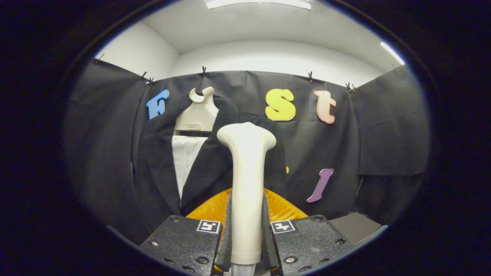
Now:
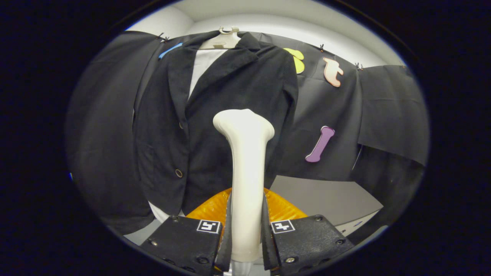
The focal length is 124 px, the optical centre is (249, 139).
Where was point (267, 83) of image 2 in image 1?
hidden
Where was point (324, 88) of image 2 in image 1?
[318, 130]
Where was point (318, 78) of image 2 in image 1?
[311, 119]
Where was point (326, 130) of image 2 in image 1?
[324, 172]
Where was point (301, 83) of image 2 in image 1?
[294, 131]
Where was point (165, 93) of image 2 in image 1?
[157, 191]
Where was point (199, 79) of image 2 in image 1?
[184, 187]
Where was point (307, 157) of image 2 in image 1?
[308, 199]
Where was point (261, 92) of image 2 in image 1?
hidden
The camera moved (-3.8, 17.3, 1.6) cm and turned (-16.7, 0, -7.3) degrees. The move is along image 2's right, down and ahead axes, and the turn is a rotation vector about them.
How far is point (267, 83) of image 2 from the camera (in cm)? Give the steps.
Same point in image 1: hidden, so can't triangulate
Depth by eye ≈ 23.2 cm
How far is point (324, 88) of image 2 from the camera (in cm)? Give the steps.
Same point in image 1: (318, 130)
Lens distortion: too large to triangulate
Depth by eye ≈ 62.1 cm
